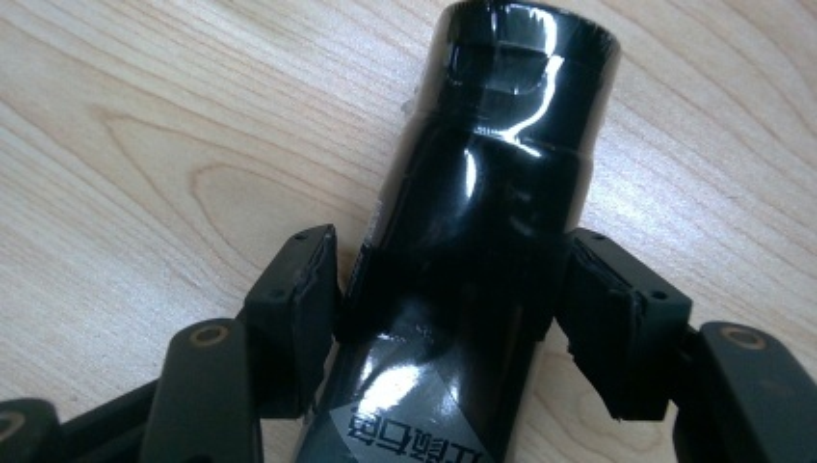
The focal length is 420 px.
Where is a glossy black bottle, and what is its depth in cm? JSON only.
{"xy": [446, 315], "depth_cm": 7.2}
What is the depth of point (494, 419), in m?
0.07
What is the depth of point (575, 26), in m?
0.07
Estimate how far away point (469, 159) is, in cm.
6.9
